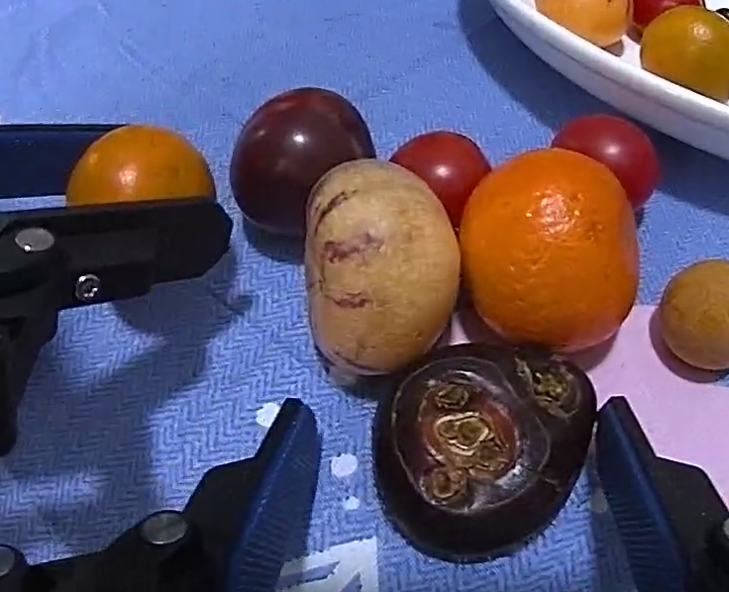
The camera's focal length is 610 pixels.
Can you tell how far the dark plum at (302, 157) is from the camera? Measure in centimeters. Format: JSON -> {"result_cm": 14.4}
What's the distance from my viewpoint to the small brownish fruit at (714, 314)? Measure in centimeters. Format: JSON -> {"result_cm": 12.2}
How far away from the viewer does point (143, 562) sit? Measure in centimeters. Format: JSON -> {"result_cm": 7.4}
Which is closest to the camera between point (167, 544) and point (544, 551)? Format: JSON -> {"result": "point (167, 544)"}
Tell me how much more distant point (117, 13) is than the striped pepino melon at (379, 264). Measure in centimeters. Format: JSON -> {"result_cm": 16.2}
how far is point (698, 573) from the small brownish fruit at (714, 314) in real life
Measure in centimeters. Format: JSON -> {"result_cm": 7.5}
